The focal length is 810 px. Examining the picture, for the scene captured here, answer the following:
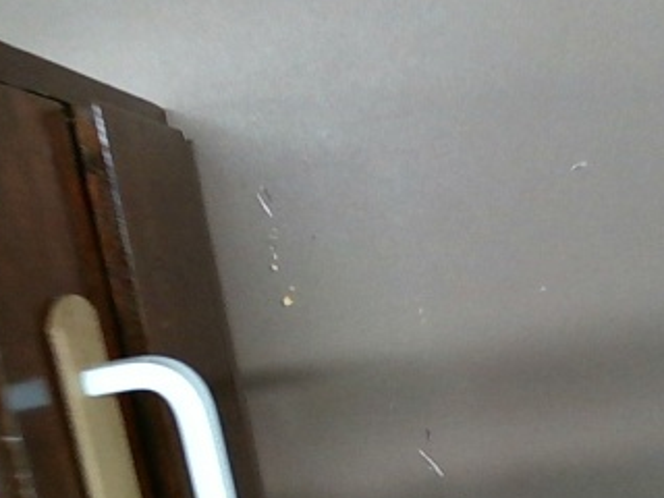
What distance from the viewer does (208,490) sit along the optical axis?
0.213m

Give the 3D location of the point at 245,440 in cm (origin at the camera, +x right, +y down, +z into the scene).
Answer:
(-4.0, 8.9, 36.7)

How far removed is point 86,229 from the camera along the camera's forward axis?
0.237 metres

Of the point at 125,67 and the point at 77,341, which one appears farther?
the point at 125,67

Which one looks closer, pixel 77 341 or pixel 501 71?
pixel 77 341

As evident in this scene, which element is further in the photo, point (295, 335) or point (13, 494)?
point (295, 335)

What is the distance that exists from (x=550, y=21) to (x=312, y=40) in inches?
4.05

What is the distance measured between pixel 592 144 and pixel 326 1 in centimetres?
13.1

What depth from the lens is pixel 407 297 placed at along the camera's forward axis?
366 millimetres

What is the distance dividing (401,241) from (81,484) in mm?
200

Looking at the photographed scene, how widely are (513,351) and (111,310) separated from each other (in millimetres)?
194

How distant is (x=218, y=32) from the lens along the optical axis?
1.201ft

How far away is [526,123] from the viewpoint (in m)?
0.357

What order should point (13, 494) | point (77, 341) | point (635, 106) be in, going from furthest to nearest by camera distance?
1. point (635, 106)
2. point (77, 341)
3. point (13, 494)

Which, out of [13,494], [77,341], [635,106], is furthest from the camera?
[635,106]

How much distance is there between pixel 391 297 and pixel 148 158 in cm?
12.7

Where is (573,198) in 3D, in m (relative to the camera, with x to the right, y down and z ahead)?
(0.106, -0.022, 0.357)

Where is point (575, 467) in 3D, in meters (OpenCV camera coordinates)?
(0.113, 0.102, 0.363)

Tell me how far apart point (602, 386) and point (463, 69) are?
15.5cm

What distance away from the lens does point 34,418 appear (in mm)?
188

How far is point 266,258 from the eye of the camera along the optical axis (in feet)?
1.214

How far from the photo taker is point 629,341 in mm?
358

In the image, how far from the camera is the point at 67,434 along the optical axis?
0.200m
